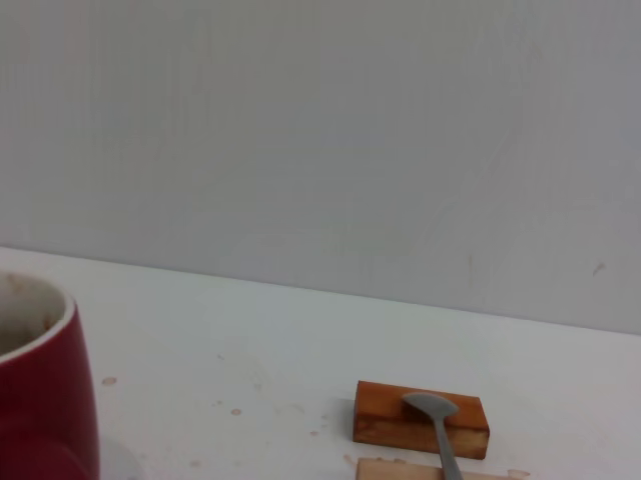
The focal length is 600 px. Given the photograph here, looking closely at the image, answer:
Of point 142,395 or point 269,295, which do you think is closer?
point 142,395

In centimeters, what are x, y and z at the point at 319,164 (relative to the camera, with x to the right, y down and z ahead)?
(-0.5, -5.2, 40.9)

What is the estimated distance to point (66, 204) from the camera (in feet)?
1.453

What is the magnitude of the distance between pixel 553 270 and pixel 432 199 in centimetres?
9.8

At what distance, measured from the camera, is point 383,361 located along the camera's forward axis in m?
0.355

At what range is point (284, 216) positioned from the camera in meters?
0.426

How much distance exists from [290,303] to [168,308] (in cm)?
8.2

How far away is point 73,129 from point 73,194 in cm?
4.8

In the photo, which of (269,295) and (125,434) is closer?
(125,434)

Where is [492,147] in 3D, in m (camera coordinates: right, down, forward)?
(0.106, -0.061, 0.393)

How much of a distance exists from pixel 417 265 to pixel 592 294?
121 mm

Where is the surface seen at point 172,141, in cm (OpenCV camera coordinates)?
(-10.6, -6.8, 41.6)

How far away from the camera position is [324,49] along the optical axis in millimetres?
382

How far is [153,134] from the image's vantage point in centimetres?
41.6

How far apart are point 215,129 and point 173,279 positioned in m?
0.113

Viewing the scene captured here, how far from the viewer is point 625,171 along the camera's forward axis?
39.0 cm

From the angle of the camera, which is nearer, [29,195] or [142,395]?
[142,395]

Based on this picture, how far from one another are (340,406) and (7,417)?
0.596ft

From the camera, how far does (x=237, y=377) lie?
1.054ft

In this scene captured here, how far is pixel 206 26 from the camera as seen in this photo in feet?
1.266

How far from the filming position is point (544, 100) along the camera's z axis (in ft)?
1.245
